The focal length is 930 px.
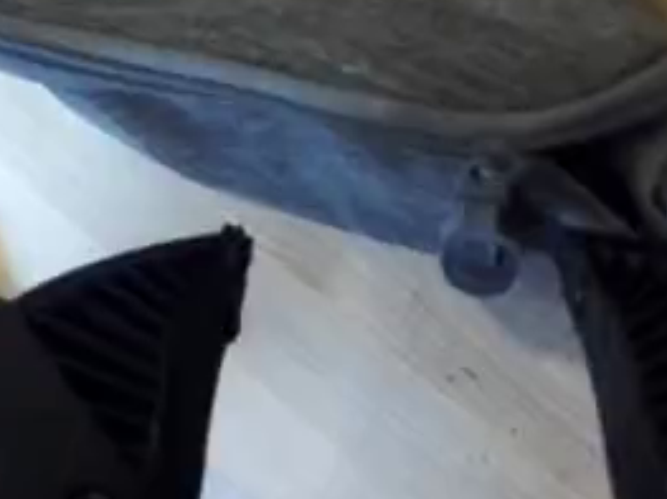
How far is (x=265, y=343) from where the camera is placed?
337 millimetres

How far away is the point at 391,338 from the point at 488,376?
0.035 metres

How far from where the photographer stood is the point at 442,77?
7.35 inches

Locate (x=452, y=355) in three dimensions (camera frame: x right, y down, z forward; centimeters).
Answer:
(3.8, 3.3, 29.2)

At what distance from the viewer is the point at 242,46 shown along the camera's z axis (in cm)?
20.3

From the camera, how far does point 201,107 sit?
0.722 ft

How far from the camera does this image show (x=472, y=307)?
0.284m

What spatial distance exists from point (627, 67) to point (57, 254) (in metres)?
0.275

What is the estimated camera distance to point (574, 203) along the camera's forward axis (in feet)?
0.672

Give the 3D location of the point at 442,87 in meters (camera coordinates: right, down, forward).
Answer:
(0.022, -0.033, 0.186)

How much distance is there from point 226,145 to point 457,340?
9.8 centimetres

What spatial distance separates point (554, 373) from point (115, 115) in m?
0.144

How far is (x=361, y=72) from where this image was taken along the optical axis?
190 millimetres

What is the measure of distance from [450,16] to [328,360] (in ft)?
0.509

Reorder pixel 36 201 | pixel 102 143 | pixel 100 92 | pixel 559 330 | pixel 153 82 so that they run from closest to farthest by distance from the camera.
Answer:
pixel 153 82, pixel 100 92, pixel 559 330, pixel 102 143, pixel 36 201

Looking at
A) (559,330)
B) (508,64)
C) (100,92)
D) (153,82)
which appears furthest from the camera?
(559,330)

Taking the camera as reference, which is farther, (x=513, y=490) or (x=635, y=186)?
(x=513, y=490)

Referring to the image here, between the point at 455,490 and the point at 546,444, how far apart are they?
0.127 feet

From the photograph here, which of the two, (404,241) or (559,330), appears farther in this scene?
(559,330)

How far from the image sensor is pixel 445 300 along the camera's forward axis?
289 millimetres

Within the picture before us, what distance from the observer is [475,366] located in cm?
28.8

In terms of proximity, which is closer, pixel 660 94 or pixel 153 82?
pixel 660 94

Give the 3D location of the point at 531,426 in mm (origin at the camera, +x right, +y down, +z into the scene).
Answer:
(60, 53, 281)
